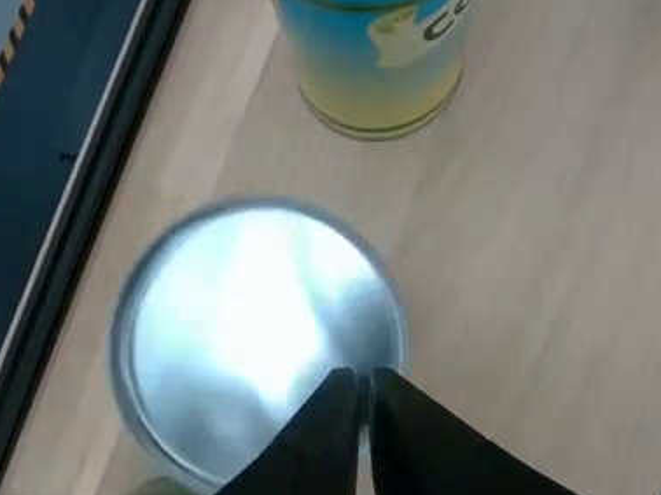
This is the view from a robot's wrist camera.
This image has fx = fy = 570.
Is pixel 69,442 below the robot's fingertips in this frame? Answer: yes
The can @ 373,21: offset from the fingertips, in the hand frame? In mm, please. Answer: 7 mm to the right, 71 mm up, 65 mm forward
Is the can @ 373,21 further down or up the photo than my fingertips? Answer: up
